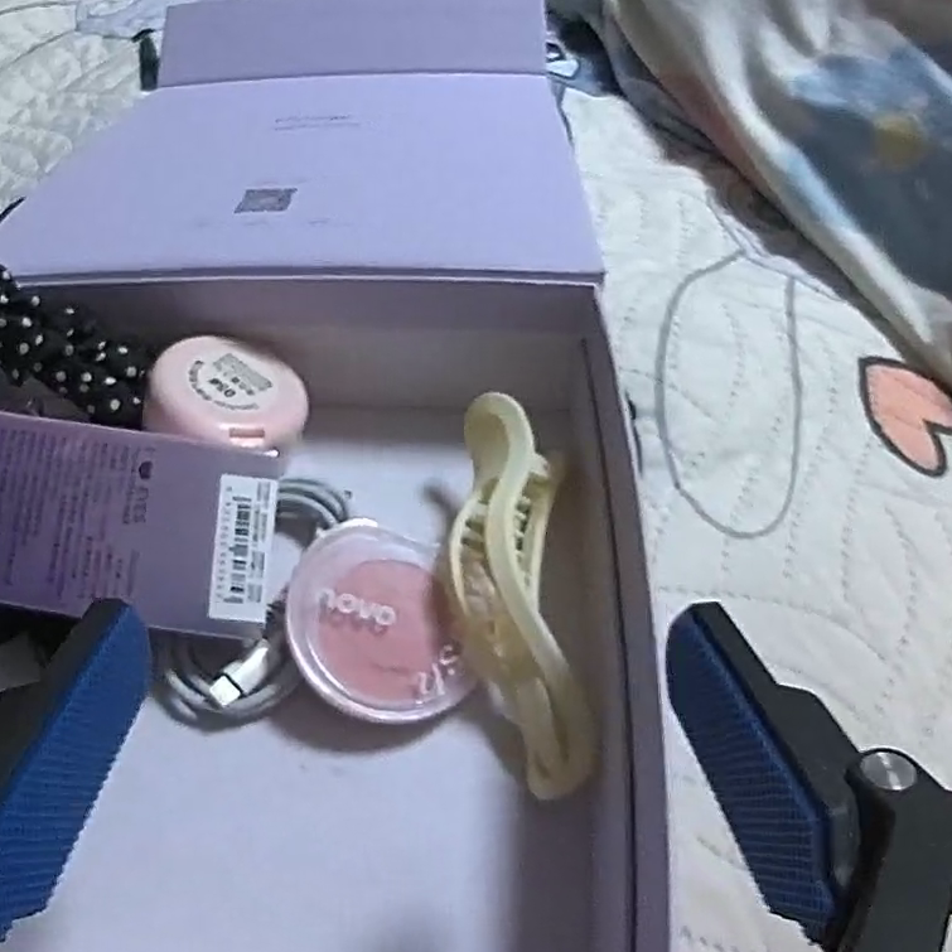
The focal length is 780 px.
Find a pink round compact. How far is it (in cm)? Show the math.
Position in the image: (363, 600)
Opposite edges: (339, 525), (401, 721)
Span in the image = √((401 − 339)² + (721 − 525)²) = 206 px
Actual span ≈ 5.3 cm
Depth = focal length × actual span / span in the image = 780 × 5.3 / 206 = 20.1 cm
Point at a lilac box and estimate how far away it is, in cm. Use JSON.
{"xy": [314, 936], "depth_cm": 15.0}
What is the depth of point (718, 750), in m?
0.09
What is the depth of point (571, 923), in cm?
14.8
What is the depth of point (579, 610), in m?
0.21
